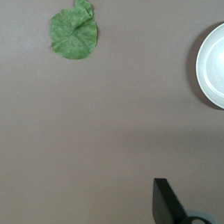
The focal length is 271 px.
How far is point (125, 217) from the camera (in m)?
0.633
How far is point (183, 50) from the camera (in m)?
0.589
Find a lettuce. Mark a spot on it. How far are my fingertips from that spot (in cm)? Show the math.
Where the fingertips would meet: pixel (74, 191), depth ≈ 16.4 cm
Lettuce: pixel (74, 30), depth ≈ 58.1 cm
Forward = object depth - fingertip depth = 58.1 - 16.4 = 41.7 cm
Right of the fingertips ≈ -2.7 cm
Down from the fingertips ≈ -18.8 cm
Distance = √(forward² + right² + down²) = √(41.7² + (-2.7)² + (-18.8)²) = 45.8 cm
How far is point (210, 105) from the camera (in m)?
0.602
